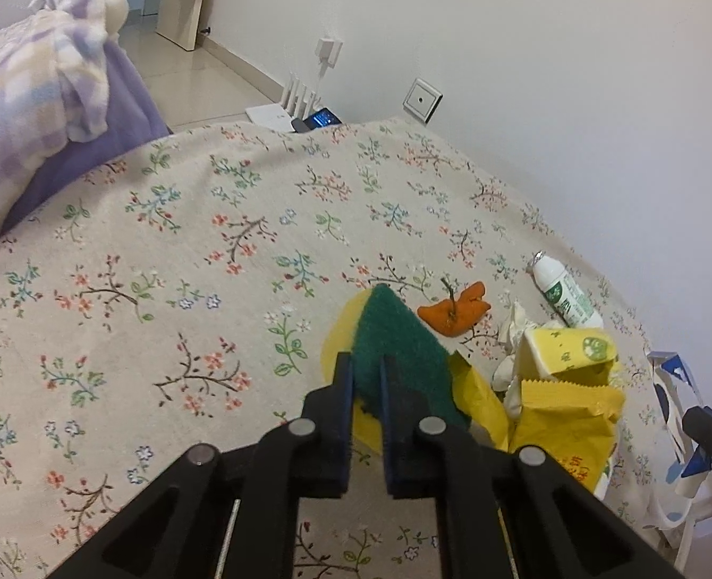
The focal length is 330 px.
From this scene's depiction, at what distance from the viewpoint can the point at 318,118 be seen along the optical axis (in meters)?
0.819

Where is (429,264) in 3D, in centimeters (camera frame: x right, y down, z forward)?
(6.5, -2.2, 28.3)

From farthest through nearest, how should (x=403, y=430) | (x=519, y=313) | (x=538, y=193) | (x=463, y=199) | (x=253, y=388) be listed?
(x=538, y=193) > (x=463, y=199) > (x=519, y=313) > (x=253, y=388) > (x=403, y=430)

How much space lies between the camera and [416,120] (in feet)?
2.343

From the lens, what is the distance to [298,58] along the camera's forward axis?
0.913m

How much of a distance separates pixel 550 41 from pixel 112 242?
0.742 metres

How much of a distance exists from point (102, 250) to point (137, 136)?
118 mm

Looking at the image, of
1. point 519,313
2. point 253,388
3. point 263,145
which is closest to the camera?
point 253,388

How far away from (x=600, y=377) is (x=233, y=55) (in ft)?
5.616

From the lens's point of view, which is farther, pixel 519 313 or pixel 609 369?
pixel 519 313

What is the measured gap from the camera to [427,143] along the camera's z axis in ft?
1.415

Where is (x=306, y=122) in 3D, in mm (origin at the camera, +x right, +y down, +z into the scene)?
(-141, -470, 829)

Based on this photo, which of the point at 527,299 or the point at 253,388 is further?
the point at 527,299

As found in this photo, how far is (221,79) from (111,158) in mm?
1338

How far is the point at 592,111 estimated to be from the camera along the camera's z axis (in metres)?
0.422

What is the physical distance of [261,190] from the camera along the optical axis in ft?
0.854

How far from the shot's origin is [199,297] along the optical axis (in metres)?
0.190

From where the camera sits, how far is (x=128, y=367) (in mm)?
150

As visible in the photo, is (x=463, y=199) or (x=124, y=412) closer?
(x=124, y=412)

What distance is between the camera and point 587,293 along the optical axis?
0.354 metres

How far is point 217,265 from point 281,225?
0.064 metres

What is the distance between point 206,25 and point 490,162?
1.824 m

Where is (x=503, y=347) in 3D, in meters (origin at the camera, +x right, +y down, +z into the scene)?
(0.123, 0.050, 0.252)
